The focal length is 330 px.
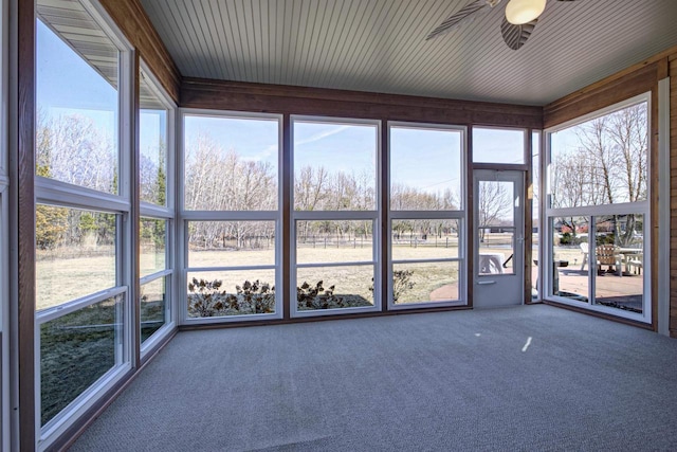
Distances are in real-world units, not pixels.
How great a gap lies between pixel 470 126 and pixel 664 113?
7.25 ft

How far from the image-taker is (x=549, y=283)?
547cm

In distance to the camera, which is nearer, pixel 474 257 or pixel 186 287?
pixel 186 287

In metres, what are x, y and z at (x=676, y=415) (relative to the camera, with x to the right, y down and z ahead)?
(2.29, 1.28, 2.21)

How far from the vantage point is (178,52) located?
3.61m

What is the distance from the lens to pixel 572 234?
199 inches

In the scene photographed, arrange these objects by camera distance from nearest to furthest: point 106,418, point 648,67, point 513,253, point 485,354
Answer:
point 106,418
point 485,354
point 648,67
point 513,253

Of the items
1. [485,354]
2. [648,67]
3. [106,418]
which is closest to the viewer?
[106,418]

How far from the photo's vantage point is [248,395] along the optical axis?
254cm

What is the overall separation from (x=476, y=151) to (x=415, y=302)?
2.61 meters

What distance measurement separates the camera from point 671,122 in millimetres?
3758

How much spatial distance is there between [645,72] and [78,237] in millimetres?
6122

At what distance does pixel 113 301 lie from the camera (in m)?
2.61

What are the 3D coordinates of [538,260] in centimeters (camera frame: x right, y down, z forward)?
(339, 59, 553)

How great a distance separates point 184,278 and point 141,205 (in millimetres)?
1433

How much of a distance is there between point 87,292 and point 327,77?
3.51m

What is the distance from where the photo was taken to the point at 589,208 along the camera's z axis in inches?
187

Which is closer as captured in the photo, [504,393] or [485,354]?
[504,393]

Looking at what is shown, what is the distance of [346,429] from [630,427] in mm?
1831

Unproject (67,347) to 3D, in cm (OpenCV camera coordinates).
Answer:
(-173, 78, 209)

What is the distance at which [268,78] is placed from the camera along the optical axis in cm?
427

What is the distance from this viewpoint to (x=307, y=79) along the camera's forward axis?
4.32 meters

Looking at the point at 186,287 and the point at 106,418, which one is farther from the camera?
the point at 186,287
